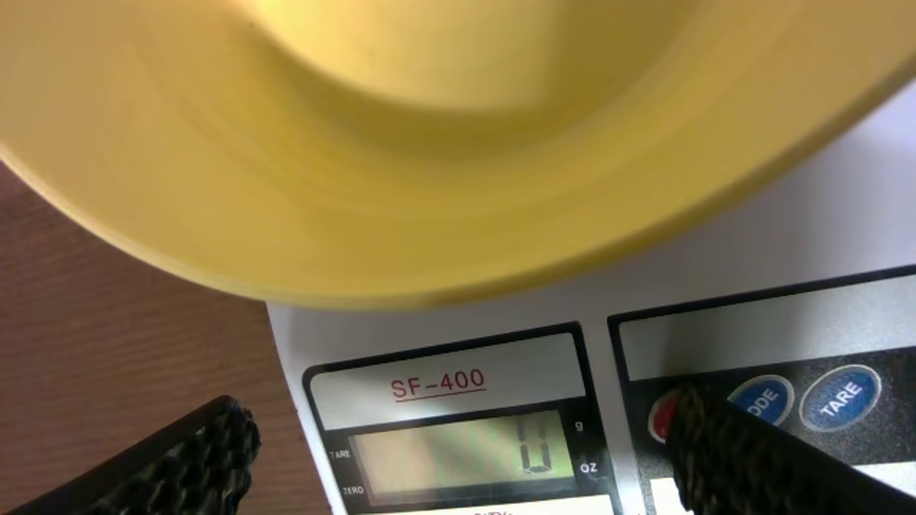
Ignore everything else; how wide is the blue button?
0.011 m
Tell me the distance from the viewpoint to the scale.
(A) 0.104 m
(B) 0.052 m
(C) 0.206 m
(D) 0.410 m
A
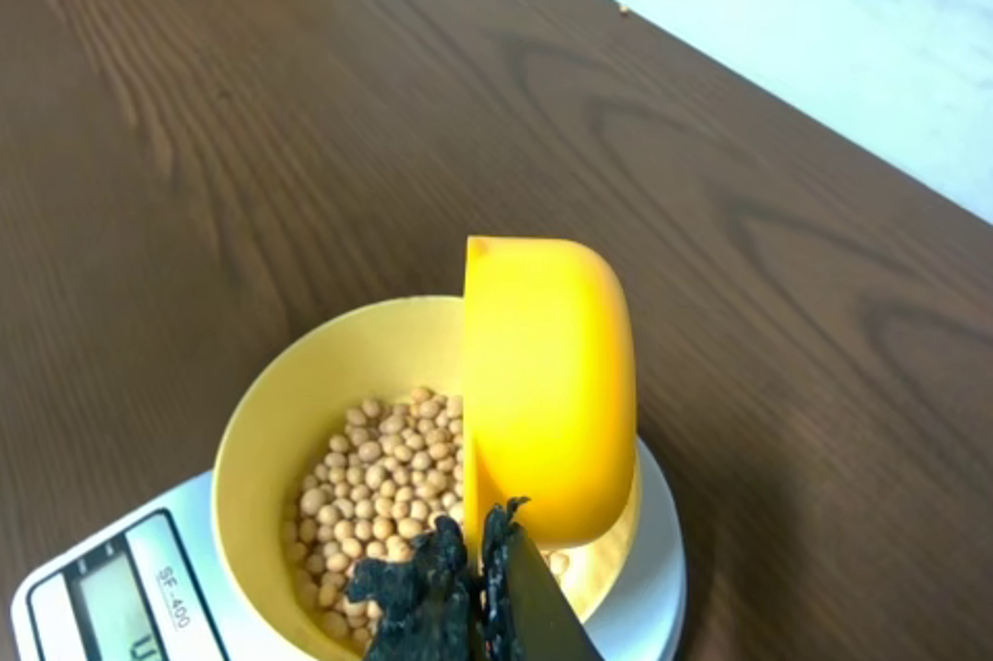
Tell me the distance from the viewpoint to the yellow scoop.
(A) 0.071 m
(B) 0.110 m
B
